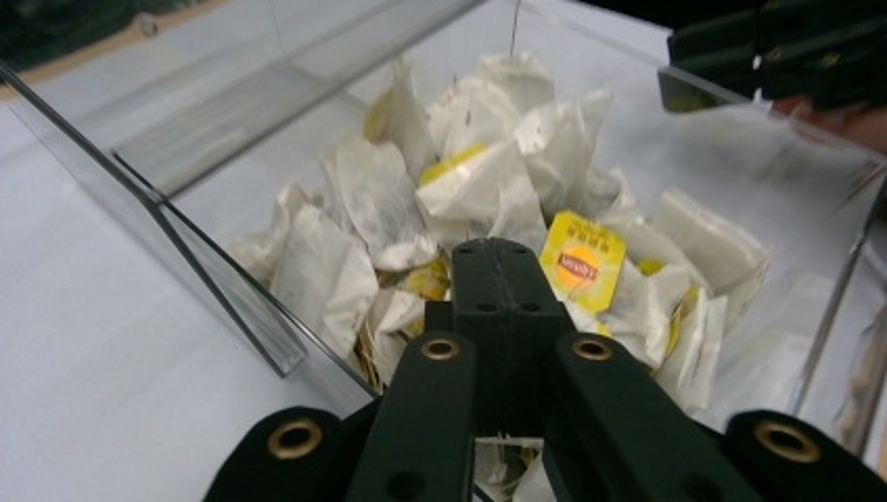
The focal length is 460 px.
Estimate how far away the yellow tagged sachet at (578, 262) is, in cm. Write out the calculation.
Physical size ≈ 2.7 cm
Endpoints: (545, 247), (617, 280)
Size in the image = √((617 - 545)² + (280 - 247)²) = 79 px
Distance from the camera = focal length × physical size / size in the image = 460 × 2.7 / 79 = 15.7 cm
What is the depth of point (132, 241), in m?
0.23
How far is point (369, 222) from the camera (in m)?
0.16
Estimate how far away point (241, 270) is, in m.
0.10
